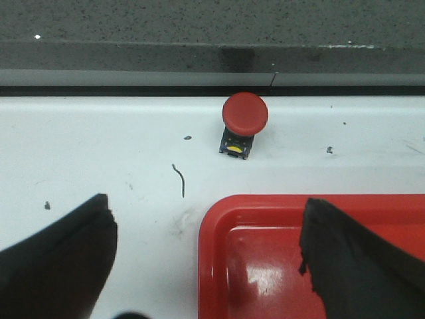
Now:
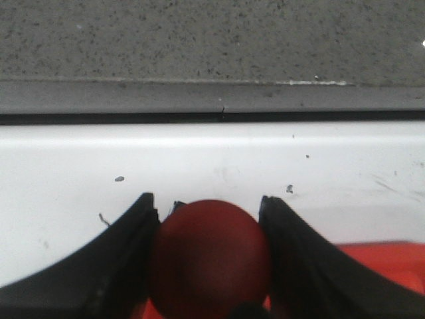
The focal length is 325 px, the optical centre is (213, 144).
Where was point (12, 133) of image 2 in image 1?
[108, 102]
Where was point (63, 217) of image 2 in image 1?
[146, 164]
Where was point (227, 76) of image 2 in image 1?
[280, 42]
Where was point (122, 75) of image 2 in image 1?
[203, 40]
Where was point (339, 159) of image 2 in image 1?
[372, 126]
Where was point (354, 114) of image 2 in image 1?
[383, 91]
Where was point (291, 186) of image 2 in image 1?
[331, 147]
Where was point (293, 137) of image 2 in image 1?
[332, 107]
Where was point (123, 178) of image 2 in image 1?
[191, 137]
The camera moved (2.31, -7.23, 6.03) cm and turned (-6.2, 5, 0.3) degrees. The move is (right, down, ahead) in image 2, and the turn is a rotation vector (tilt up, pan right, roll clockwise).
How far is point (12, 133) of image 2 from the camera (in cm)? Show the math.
Same point in image 1: (108, 102)
Lens distortion: small
Corrected for the turn = (108, 102) rotated by (6.2, -5, -0.3) degrees = (73, 64)
Shift in y = 64 − 133 = -69 px
Pixels from centre = 64 − 144 = -80 px
Depth = (focal length × move down − pixels from centre × move ahead) ÷ shift = (325 × (-7.23) − (-80) × 6.03) ÷ (-69) = (-2349.75 − (-482.4)) ÷ (-69) = -1867.35 ÷ (-69) = 27.1 cm
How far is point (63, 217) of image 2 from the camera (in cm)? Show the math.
Same point in image 1: (146, 164)
Lens distortion: small
Corrected for the turn = (146, 164) rotated by (6.2, -5, -0.3) degrees = (116, 129)
Shift in y = 129 − 217 = -88 px
Pixels from centre = 129 − 144 = -15 px
Depth = (focal length × move down − pixels from centre × move ahead) ÷ shift = (325 × (-7.23) − (-15) × 6.03) ÷ (-88) = (-2349.75 − (-90.45)) ÷ (-88) = -2259.3 ÷ (-88) = 25.7 cm
